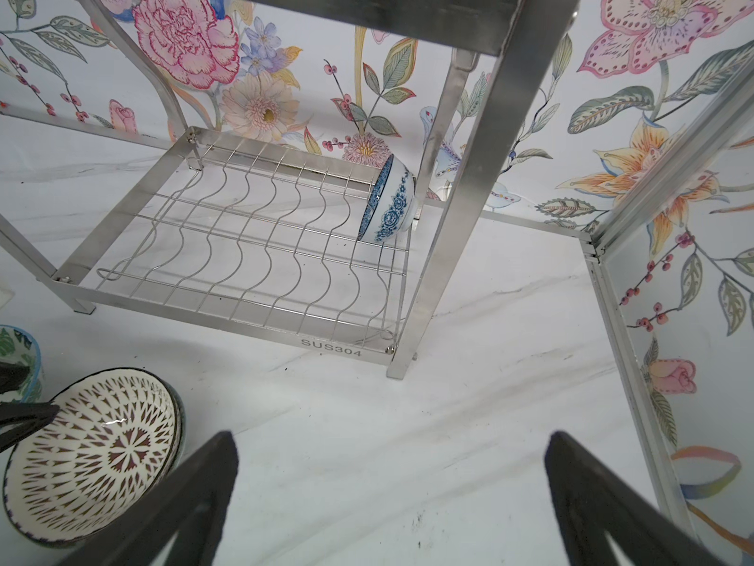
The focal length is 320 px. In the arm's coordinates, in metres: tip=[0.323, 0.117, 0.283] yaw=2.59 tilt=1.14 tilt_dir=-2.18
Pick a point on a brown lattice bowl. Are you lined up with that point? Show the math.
Brown lattice bowl: at (78, 472)
Going straight down, the gripper lands at: (349, 507)
Offset right in the image: about -0.236 m
Offset up in the image: about 0.021 m
Image right, in the arm's axes = (cos(yaw), sin(yaw)) = (cos(2.59), sin(2.59)) = (-0.852, 0.524)
Image up, in the arm's axes = (-sin(yaw), cos(yaw)) = (-0.524, -0.852)
Move = offset right * image right + offset up * image up = -0.236 * (-0.852, 0.524) + 0.021 * (-0.524, -0.852) = (0.190, -0.142) m
Goal = tip + move = (0.323, 0.117) + (0.190, -0.142) = (0.513, -0.025) m
Distance to move = sqrt(0.190^2 + (-0.142)^2) = 0.237 m
Lined up (within 0.02 m)? 0.237 >= 0.02, so no
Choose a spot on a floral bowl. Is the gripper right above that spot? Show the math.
Floral bowl: at (392, 205)
Going straight down, the gripper lands at: (349, 507)
Offset right in the image: about 0.028 m
Offset up in the image: about 0.278 m
Image right, in the arm's axes = (cos(yaw), sin(yaw)) = (cos(2.59), sin(2.59)) = (-0.852, 0.524)
Image up, in the arm's axes = (-sin(yaw), cos(yaw)) = (-0.524, -0.852)
Move = offset right * image right + offset up * image up = 0.028 * (-0.852, 0.524) + 0.278 * (-0.524, -0.852) = (-0.170, -0.222) m
Goal = tip + move = (0.323, 0.117) + (-0.170, -0.222) = (0.153, -0.105) m
Distance to move = sqrt((-0.170)^2 + (-0.222)^2) = 0.280 m
Lined up (within 0.02 m)? 0.280 >= 0.02, so no
